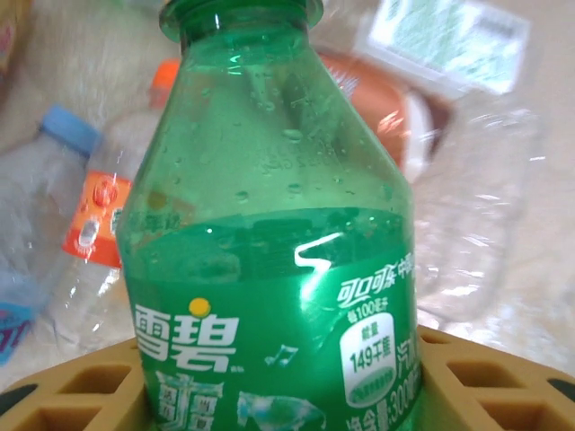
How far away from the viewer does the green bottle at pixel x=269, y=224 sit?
The distance from the camera to the green bottle at pixel x=269, y=224 is 55mm.
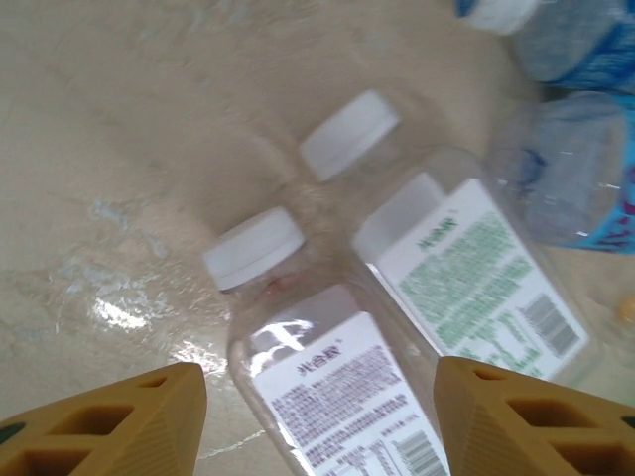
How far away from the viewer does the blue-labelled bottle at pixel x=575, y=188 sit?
The distance from the camera to the blue-labelled bottle at pixel x=575, y=188 is 156mm.
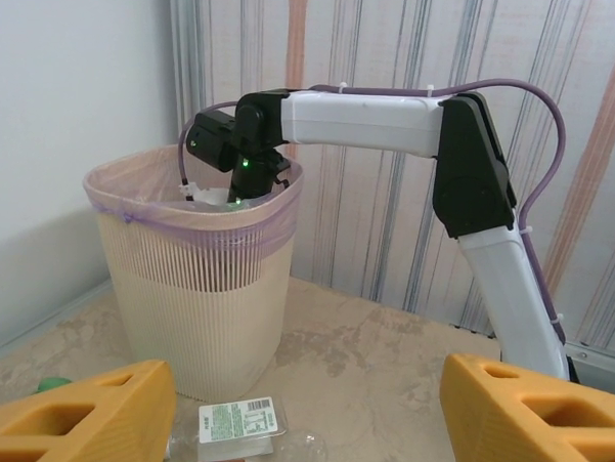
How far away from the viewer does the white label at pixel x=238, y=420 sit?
The distance from the camera to the white label at pixel x=238, y=420 is 489mm.
